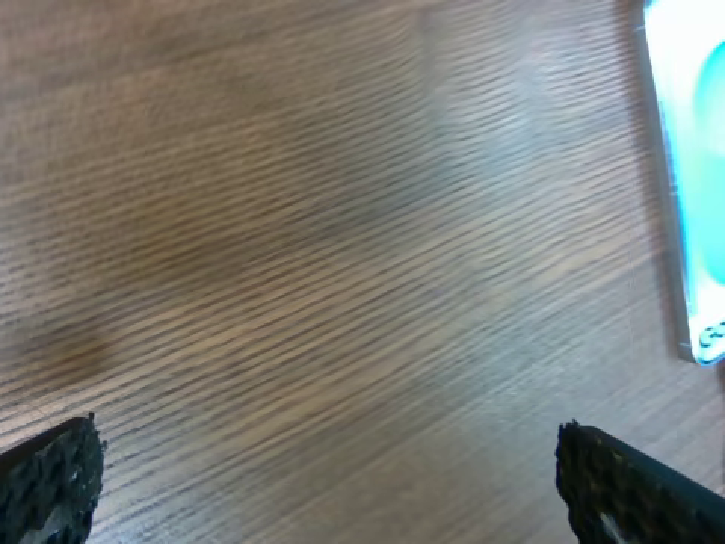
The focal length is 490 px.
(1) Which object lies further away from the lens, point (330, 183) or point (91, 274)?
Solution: point (330, 183)
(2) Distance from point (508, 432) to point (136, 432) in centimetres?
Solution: 12 cm
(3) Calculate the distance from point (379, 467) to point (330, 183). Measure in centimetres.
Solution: 9 cm
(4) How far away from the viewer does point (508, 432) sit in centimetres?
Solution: 17 cm
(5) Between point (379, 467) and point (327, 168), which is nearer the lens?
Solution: point (327, 168)
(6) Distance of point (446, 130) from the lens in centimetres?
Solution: 14 cm
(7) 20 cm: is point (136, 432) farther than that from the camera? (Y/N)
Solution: N
